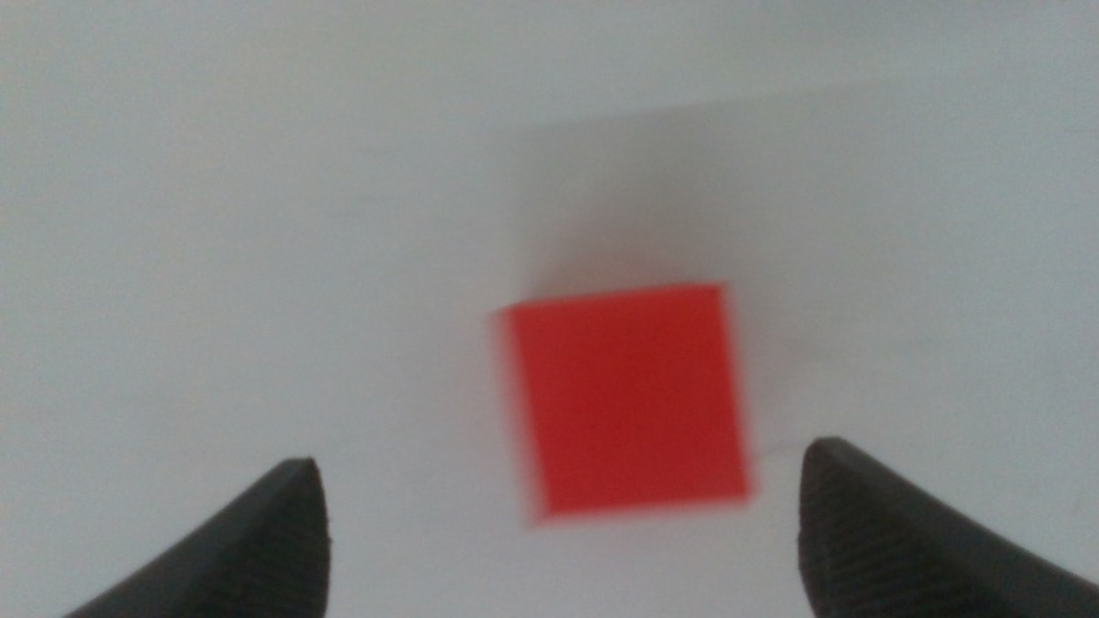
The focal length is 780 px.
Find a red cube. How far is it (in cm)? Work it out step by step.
Location: (624, 359)
Endpoints: (523, 414), (737, 387)
Size in pixels = √((737 − 523)² + (414 − 387)²) = 216 px
True size ≈ 5.0 cm
Depth = focal length × true size / size in pixels = 780 × 5.0 / 216 = 18.1 cm
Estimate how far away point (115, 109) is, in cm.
21.9
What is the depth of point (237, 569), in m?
0.086
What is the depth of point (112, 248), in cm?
22.3
